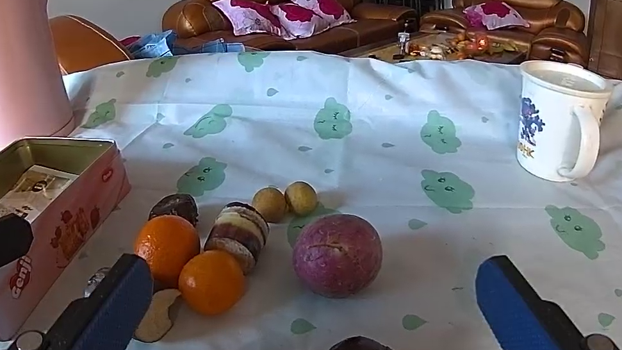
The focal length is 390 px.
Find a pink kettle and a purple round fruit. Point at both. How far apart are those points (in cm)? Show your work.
Pink kettle: at (14, 75), depth ≈ 37.4 cm
Purple round fruit: at (338, 254), depth ≈ 20.2 cm
Offset in the image plane ≈ 40.5 cm
Depth offset = 37.4 - 20.2 = 17.2 cm
Total distance = √(offset in the image plane² + depth offset²) = √(40.5² + 17.2²) = 44.0 cm
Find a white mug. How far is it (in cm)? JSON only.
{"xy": [562, 98], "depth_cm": 28.8}
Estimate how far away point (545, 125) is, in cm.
31.1
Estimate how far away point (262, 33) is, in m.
2.446
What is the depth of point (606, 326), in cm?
17.4
